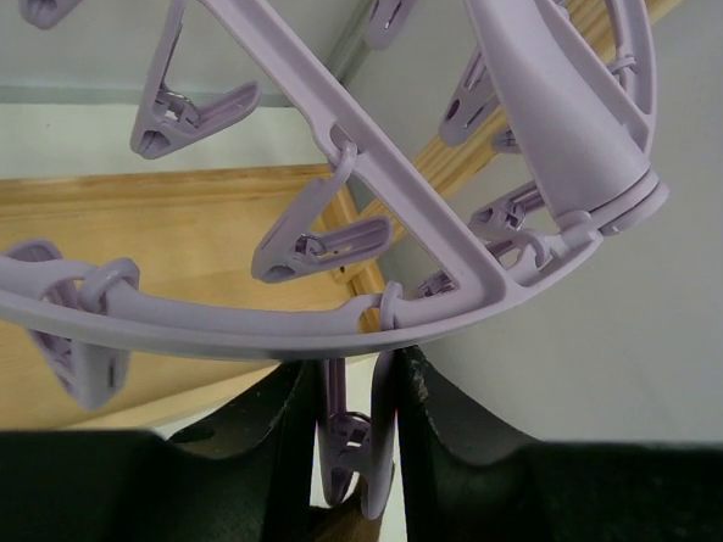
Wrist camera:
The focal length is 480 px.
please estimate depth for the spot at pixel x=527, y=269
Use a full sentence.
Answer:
From the lens, the spot at pixel x=527, y=269 is about 13.4cm away.
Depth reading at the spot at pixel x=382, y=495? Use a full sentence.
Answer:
In camera coordinates, the spot at pixel x=382, y=495 has a depth of 13.2cm.
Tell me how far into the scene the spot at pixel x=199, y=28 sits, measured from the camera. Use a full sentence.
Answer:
From the look of it, the spot at pixel x=199, y=28 is 53.4cm from the camera.
